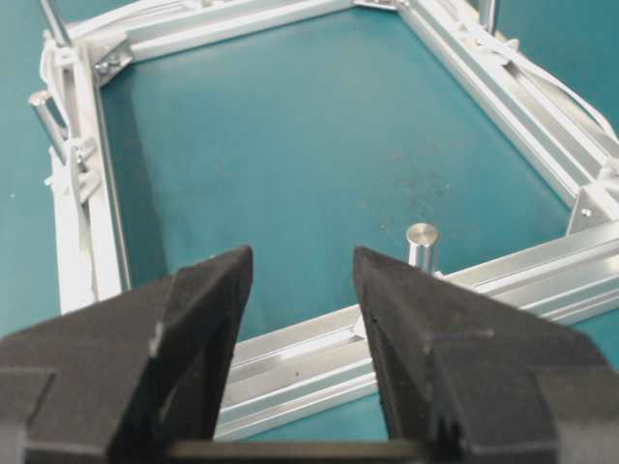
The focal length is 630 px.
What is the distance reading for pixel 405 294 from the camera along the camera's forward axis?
0.339 ft

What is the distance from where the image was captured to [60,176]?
13.33 inches

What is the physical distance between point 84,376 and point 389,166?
324 mm

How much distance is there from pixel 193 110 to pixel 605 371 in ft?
1.299

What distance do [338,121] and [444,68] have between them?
0.092 meters

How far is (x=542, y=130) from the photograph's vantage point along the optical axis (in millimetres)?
350

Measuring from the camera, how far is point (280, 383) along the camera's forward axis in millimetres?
258

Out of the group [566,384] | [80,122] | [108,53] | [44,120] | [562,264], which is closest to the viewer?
[566,384]

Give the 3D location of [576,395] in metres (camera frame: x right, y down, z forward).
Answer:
(0.030, 0.017, 0.071)

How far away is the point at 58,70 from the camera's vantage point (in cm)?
44.0

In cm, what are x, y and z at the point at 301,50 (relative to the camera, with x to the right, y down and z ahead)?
(-0.3, -14.5, 47.9)

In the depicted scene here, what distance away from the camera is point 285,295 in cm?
32.1

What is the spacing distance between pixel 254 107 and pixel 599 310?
10.07 inches

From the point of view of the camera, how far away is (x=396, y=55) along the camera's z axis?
1.519ft

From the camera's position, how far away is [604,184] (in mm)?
313

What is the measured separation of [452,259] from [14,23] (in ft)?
1.455

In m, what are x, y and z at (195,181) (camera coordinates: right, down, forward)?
(-0.068, -0.037, 0.388)

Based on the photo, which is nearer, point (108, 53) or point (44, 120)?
point (44, 120)

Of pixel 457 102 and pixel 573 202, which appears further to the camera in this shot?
pixel 457 102

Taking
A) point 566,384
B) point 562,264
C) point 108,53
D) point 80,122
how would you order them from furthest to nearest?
point 108,53
point 80,122
point 562,264
point 566,384

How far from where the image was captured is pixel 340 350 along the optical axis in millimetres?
265

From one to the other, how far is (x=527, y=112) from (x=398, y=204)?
3.58 inches

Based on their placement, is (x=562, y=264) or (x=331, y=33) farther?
(x=331, y=33)
